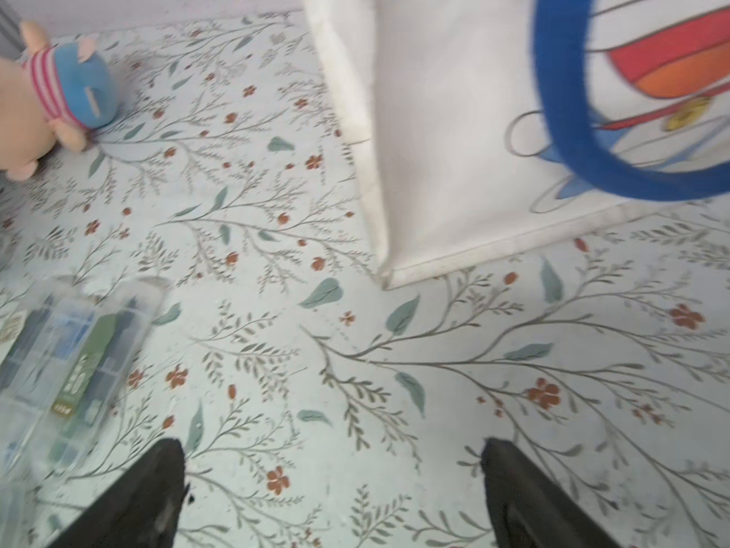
Query: If I'm looking through this camera, how far away is the spot at pixel (19, 288)?
Options: 113 centimeters | 34 centimeters | 62 centimeters
Result: 34 centimeters
Query: Between the spot at pixel (503, 547) and the spot at pixel (196, 112), which is nearer the lens?
Options: the spot at pixel (503, 547) | the spot at pixel (196, 112)
Result: the spot at pixel (503, 547)
Query: The spot at pixel (196, 112) and the spot at pixel (19, 288): distance?
Options: 25 centimeters | 4 centimeters | 13 centimeters | 7 centimeters
Result: 25 centimeters
Query: What's the 3D distance the spot at pixel (180, 176) to the spot at pixel (503, 547)?
Options: 18 centimeters | 81 centimeters | 38 centimeters
Result: 38 centimeters
Query: What is the distance between the camera and the spot at pixel (144, 183)?
Options: 37 centimeters | 76 centimeters
Result: 37 centimeters
Query: Depth to the spot at pixel (180, 176), please.
Options: 37 centimeters | 25 centimeters | 53 centimeters
Result: 37 centimeters
Query: Depth to the spot at pixel (521, 218), please.
Options: 12 centimeters | 25 centimeters
Result: 25 centimeters
Query: I'd like the distance from the camera to the spot at pixel (116, 527).
Options: 4 centimeters | 7 centimeters
Result: 7 centimeters
